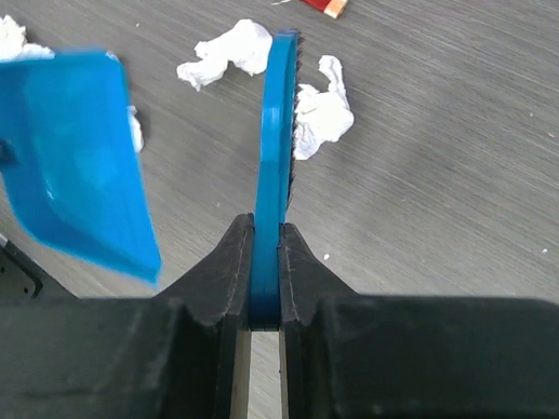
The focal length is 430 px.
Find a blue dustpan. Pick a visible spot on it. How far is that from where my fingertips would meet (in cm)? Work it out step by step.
Where the fingertips would meet: at (266, 230), depth ~ 14.9 cm
Blue dustpan: at (54, 111), depth ~ 25.1 cm
Ahead = object depth - fingertip depth = 25.1 - 14.9 = 10.2 cm
Right of the fingertips ~ -12.8 cm
Down from the fingertips ~ -5.8 cm
Distance = sqrt(ahead**2 + right**2 + down**2) = sqrt(10.2**2 + (-12.8)**2 + (-5.8)**2) = 17.4 cm
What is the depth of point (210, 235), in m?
0.410
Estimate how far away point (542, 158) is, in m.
0.330
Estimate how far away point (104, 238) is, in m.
0.262
